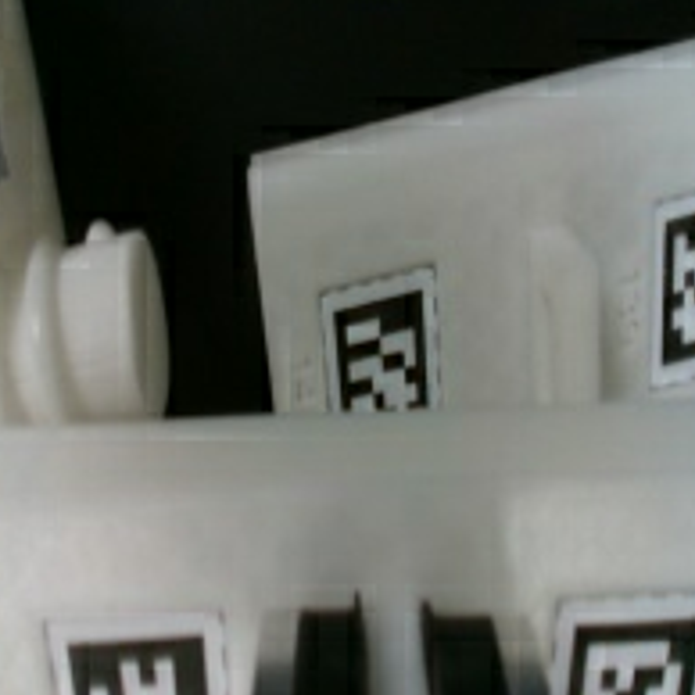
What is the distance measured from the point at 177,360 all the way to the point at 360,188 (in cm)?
5.1

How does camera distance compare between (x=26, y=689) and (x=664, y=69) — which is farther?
(x=664, y=69)

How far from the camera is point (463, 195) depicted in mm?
121

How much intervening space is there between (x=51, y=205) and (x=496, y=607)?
9.6cm

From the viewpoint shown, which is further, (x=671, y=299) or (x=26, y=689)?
(x=671, y=299)

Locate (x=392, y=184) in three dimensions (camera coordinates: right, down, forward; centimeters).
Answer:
(1.0, -2.0, 12.0)

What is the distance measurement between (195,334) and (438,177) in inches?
2.40

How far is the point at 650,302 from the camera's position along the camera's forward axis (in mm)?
128

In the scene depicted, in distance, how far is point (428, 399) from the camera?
0.130 metres

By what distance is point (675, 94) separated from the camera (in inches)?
4.69

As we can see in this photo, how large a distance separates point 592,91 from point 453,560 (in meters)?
0.075

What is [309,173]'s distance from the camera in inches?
4.69

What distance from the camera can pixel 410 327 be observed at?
0.126 metres

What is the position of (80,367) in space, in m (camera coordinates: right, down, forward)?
(-0.045, 0.002, 0.096)

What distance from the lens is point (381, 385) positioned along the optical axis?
128 mm

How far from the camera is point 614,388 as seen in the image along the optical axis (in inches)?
5.17

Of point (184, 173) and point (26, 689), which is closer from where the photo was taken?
point (26, 689)

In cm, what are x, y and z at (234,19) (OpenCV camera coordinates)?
(-2.4, -4.0, 12.3)

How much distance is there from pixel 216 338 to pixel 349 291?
0.114 feet

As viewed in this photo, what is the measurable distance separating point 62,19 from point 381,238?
72 millimetres

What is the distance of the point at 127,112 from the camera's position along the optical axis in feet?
0.411
